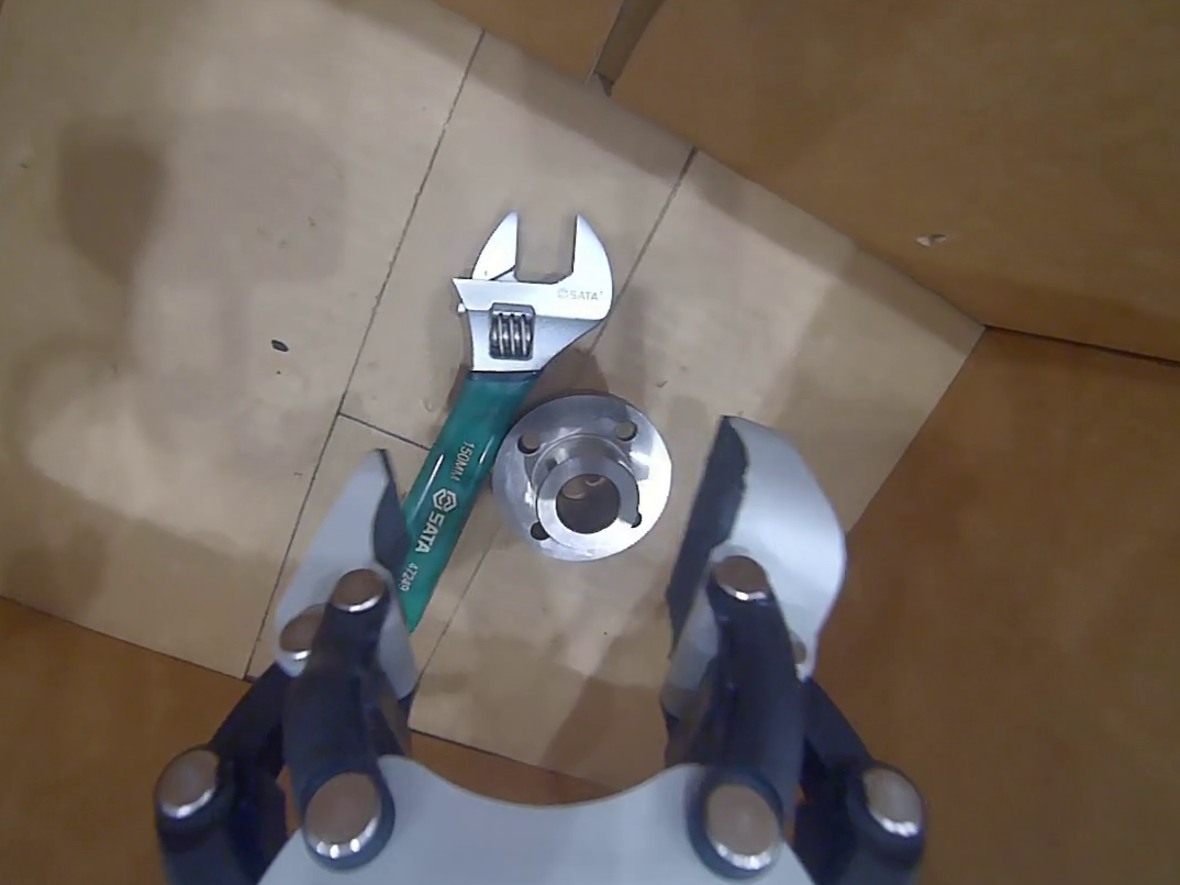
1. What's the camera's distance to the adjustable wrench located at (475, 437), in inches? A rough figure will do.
That's 6in.
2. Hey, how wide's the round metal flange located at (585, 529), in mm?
I'd estimate 52mm.
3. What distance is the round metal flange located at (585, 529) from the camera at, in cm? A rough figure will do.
16cm, roughly.
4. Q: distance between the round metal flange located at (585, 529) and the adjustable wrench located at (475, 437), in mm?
Around 43mm.
